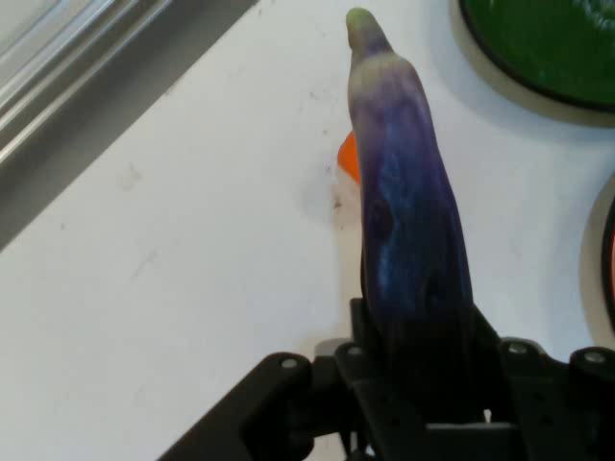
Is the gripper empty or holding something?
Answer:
holding something
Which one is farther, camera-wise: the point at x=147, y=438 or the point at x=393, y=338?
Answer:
The point at x=147, y=438
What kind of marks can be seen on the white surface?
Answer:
small dark smudges and specks
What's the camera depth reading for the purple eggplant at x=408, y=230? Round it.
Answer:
~6 in
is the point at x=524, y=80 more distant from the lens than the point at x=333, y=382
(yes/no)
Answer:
Yes
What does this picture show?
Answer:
A black gripper holds a purple eggplant above a white surface, with an orange object partly hidden behind it, a green plate at the top right and a metal strip at the top left.
